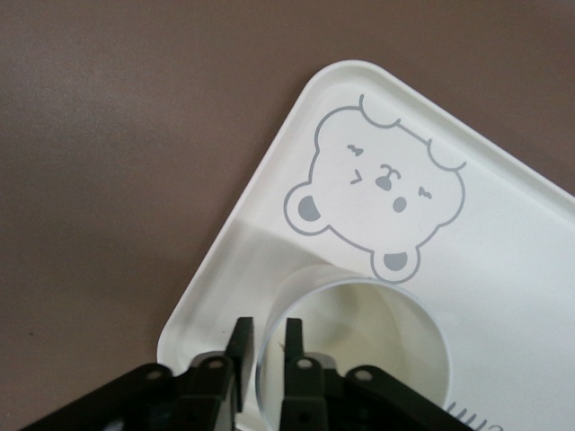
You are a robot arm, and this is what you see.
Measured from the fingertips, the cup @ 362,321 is 6.7 cm away.
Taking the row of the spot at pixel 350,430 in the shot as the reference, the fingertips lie above it.
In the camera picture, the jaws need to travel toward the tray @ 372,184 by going up.
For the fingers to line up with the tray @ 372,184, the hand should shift 6.0 cm right.
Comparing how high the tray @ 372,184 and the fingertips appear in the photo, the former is higher.
